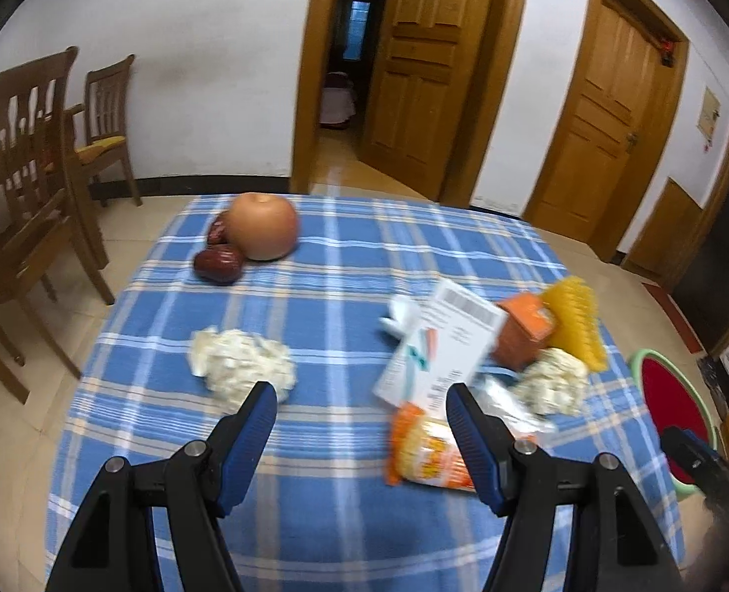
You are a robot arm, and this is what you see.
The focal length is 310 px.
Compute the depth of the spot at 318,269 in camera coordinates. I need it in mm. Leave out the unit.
297
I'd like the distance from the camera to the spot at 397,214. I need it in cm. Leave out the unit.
40.3
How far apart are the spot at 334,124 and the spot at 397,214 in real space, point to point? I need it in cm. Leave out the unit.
308.2
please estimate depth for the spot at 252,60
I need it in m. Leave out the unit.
1.054
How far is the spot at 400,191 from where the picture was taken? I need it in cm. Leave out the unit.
189.8
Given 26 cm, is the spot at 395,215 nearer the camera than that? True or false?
False
